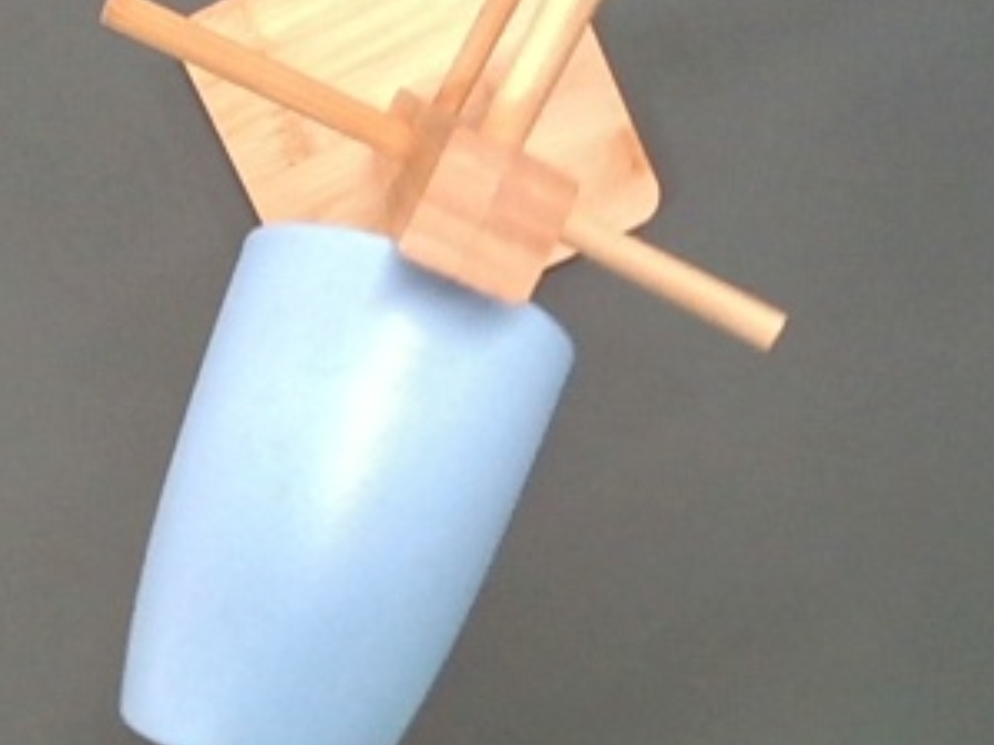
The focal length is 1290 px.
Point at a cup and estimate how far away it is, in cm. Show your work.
Location: (373, 400)
Edge pixels: (175, 453), (484, 577)
Size in pixels = √((484 - 175)² + (577 - 453)²) = 333 px
True size ≈ 6.8 cm
Distance = focal length × true size / size in pixels = 1290 × 6.8 / 333 = 26.3 cm
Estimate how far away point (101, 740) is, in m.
0.625
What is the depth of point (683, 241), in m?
0.566
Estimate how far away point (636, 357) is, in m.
0.578
